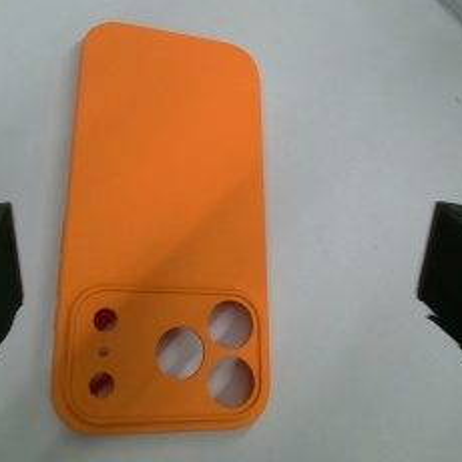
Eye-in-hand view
The span of the orange textured rubbery phone case along its longest direction is fifteen centimetres.
The width across the orange textured rubbery phone case works out to seven centimetres.
Measured from the camera, the orange textured rubbery phone case is fifteen centimetres away.
